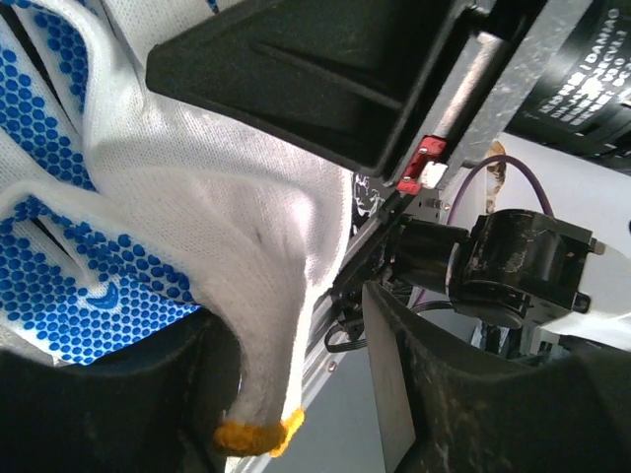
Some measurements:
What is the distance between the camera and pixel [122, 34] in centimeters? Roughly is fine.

13

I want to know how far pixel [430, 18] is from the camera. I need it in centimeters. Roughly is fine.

11

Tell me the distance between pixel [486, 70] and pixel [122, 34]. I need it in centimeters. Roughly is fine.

12

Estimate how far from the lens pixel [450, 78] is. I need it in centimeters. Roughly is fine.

10

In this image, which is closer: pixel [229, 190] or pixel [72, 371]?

pixel [72, 371]

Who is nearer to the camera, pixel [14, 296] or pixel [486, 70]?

pixel [486, 70]

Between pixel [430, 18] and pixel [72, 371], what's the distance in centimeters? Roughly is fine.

12

